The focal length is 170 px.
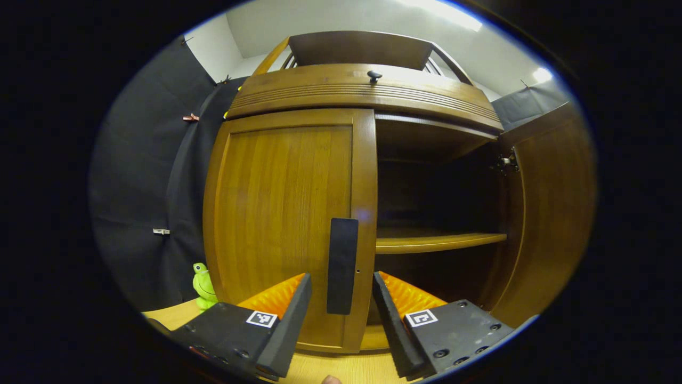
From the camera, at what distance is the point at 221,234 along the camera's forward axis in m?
0.223

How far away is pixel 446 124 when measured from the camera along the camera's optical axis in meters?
0.239

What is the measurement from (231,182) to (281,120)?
13.8cm

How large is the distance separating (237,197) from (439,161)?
0.569 m

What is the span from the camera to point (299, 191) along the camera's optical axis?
0.229 m

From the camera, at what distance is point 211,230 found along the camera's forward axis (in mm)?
219

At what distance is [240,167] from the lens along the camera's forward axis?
0.235 metres

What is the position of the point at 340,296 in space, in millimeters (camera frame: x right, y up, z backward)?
(1, -142, -175)

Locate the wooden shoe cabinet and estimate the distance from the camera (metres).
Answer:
[362, 94], 0.240 metres

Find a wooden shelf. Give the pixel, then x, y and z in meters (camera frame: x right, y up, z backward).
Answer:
(437, 242), at (0.148, -0.084, -0.218)

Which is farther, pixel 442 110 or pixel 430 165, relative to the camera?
pixel 430 165

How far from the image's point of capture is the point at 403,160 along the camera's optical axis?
1.819 ft

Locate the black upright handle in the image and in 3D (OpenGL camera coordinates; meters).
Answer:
[342, 265], at (0.003, -0.092, -0.180)

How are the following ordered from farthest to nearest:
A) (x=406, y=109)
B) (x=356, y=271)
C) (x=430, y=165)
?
(x=430, y=165) → (x=406, y=109) → (x=356, y=271)

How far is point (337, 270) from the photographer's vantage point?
0.179 m

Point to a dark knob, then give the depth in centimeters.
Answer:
(374, 76), 22.7 centimeters

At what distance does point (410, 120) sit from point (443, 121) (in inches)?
2.63

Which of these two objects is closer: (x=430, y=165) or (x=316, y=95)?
(x=316, y=95)

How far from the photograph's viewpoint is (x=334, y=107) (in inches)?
9.63

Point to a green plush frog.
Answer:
(202, 285)

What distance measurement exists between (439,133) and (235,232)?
414 mm

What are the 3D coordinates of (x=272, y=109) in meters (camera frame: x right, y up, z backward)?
(-0.116, 0.165, -0.244)
